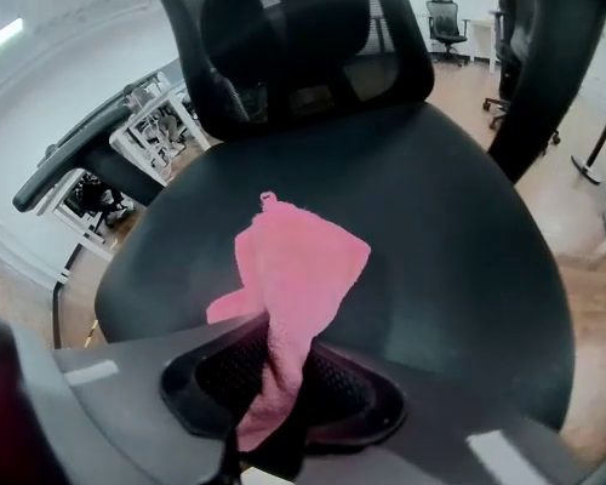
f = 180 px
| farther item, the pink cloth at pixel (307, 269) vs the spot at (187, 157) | the spot at (187, 157) |
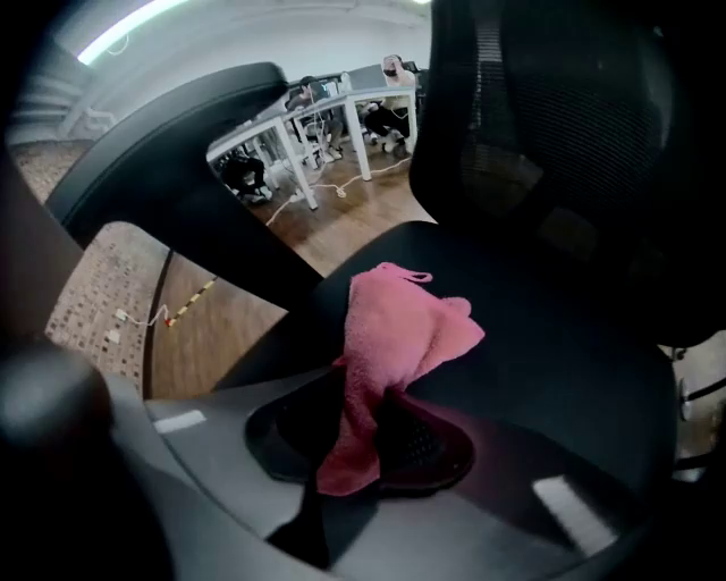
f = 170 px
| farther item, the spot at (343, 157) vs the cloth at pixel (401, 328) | the spot at (343, 157) |
